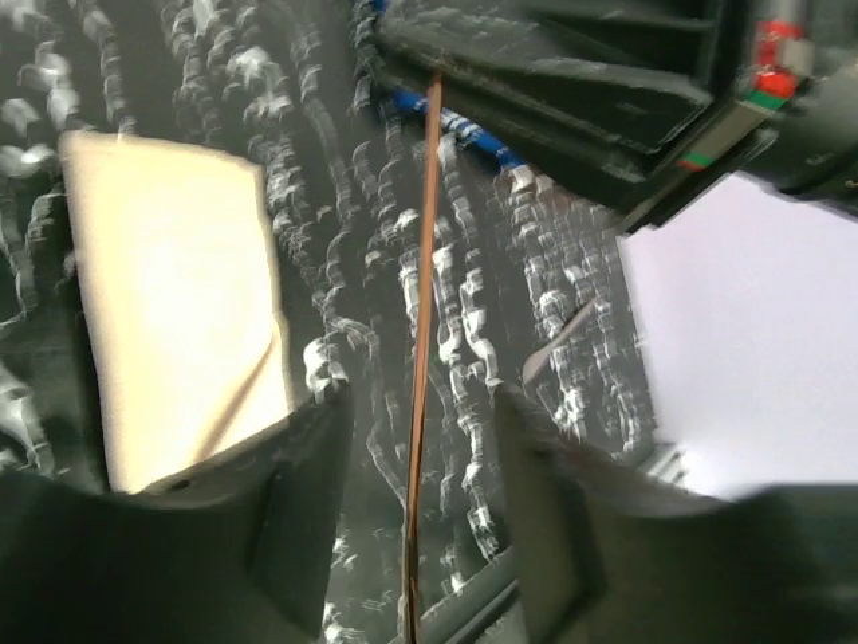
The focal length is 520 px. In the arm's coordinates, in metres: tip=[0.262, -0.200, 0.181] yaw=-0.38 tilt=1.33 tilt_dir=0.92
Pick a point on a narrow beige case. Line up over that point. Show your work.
Narrow beige case: pixel (170, 231)
Where the gripper would land: (185, 437)
Offset right in the picture: about -0.027 m
Offset up in the picture: about 0.096 m
Picture right, in the arm's axes = (cos(yaw), sin(yaw)) = (cos(-0.38), sin(-0.38)) = (0.929, -0.371)
Picture up, in the arm's axes = (-sin(yaw), cos(yaw)) = (0.371, 0.929)
Move = offset right * picture right + offset up * picture up = -0.027 * (0.929, -0.371) + 0.096 * (0.371, 0.929) = (0.011, 0.099) m
Goal = tip + move = (0.262, -0.200) + (0.011, 0.099) = (0.273, -0.101) m
Length of the move = sqrt(0.011^2 + 0.099^2) = 0.100 m
Lined up to begin with (within 0.02 m)? 0.100 >= 0.02, so no
